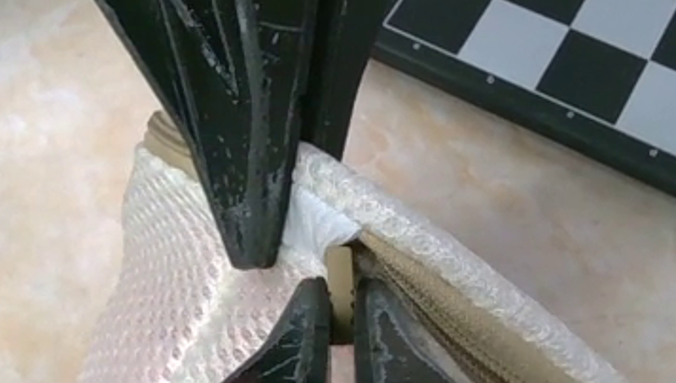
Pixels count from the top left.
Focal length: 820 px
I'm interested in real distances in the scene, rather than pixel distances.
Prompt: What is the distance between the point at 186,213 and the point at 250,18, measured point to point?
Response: about 8.1 centimetres

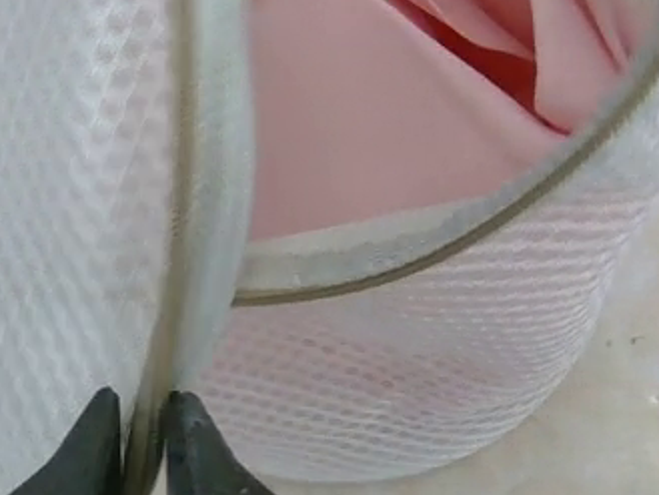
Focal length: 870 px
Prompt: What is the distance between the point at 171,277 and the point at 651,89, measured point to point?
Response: about 8.8 centimetres

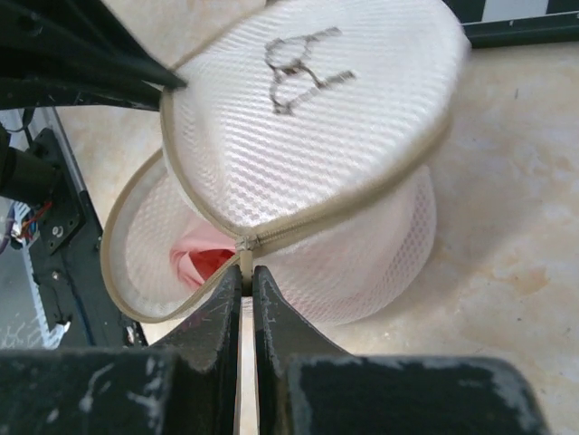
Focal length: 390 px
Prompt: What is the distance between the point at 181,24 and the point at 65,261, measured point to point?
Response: about 31.9 centimetres

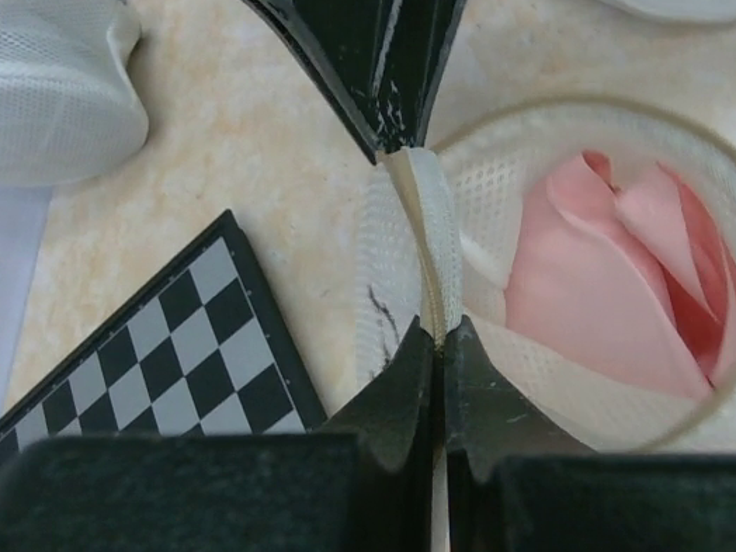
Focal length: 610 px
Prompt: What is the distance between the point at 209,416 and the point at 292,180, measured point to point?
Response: about 17.4 centimetres

